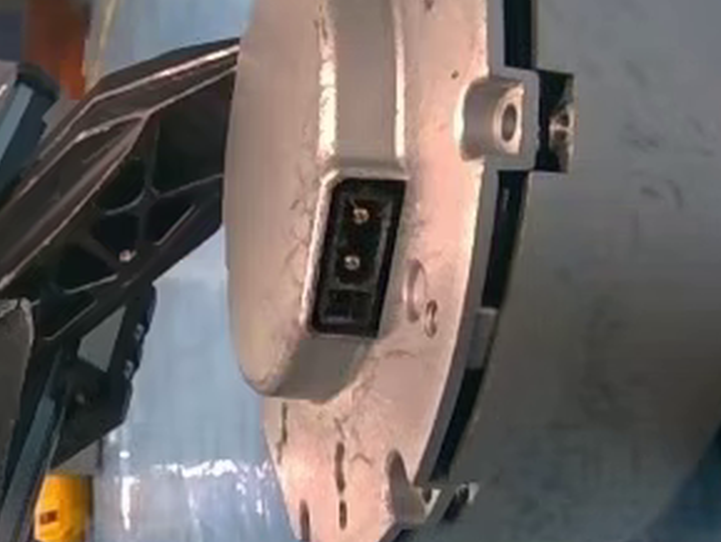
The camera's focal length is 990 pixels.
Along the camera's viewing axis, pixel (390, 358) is 9.7 cm out.
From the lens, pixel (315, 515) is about 11.7 cm away.
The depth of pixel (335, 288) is 9.6 cm.
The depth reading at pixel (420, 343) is 9.1 cm.
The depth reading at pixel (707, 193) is 8.6 cm.
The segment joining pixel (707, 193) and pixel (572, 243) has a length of 1.2 cm.
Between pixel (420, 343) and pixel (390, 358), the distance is 0.7 cm.
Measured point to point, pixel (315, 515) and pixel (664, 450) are 4.1 cm apart.
